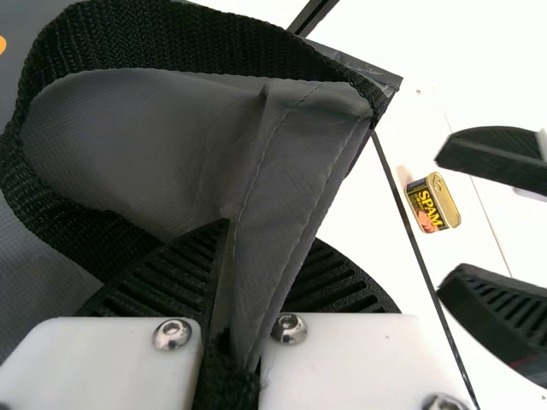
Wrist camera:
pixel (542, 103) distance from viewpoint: 64 cm
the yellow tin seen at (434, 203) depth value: 55 cm
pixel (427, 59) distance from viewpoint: 64 cm
